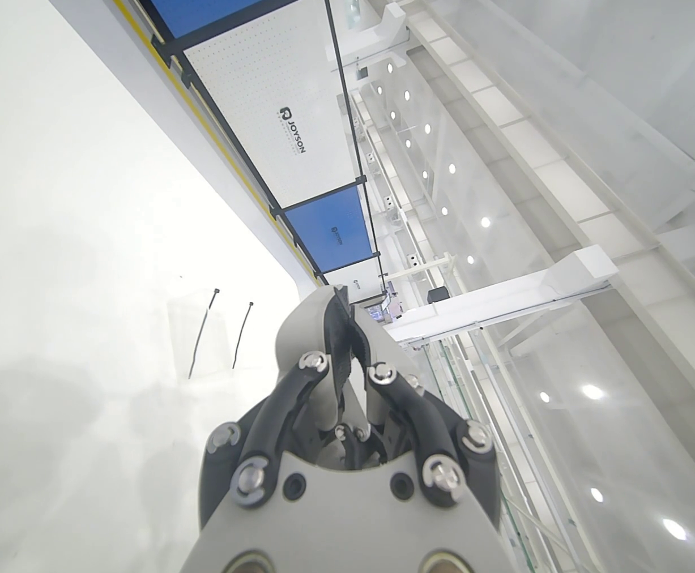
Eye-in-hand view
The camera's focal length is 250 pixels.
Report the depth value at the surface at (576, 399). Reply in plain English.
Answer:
Along the camera's viewing axis, the surface at (576, 399) is 3.03 m out.
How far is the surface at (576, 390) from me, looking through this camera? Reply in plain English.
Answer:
From the lens, the surface at (576, 390) is about 3.01 m away.
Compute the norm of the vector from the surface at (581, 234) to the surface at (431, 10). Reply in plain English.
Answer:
The actual distance between the surface at (581, 234) and the surface at (431, 10) is close to 4.01 m.
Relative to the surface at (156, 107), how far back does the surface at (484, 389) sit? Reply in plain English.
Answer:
Depth-wise, the surface at (484, 389) exceeds the surface at (156, 107) by 3.30 m.
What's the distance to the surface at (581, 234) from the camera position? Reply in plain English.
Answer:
The z-distance from the camera to the surface at (581, 234) is 2.40 m.
